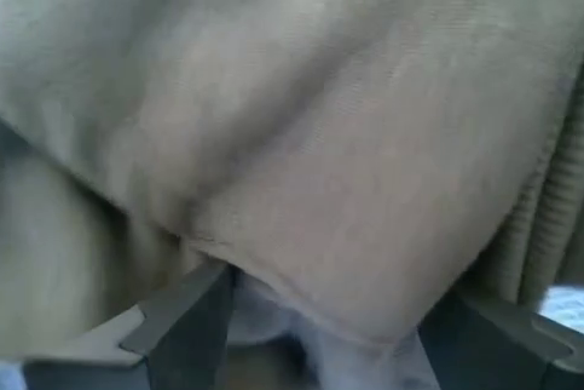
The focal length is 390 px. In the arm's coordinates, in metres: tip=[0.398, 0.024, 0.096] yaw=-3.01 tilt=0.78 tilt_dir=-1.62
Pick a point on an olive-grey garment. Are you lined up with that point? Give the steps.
Olive-grey garment: pixel (322, 267)
Where the gripper would land if lowered vertically: (321, 284)
Offset right in the image ~ -0.005 m
Offset up in the image ~ -0.001 m
Image right, in the arm's axes = (cos(yaw), sin(yaw)) = (cos(-3.01), sin(-3.01)) = (-0.991, -0.131)
Image up, in the arm's axes = (-sin(yaw), cos(yaw)) = (0.131, -0.991)
Move = offset right * image right + offset up * image up = -0.005 * (-0.991, -0.131) + (-0.001) * (0.131, -0.991) = (0.005, 0.002) m
New position = tip + move = (0.398, 0.024) + (0.005, 0.002) = (0.403, 0.026) m
Length of the move = sqrt(0.005**2 + 0.002**2) = 0.005 m
Lined up (within 0.02 m)? 0.005 < 0.02, so yes
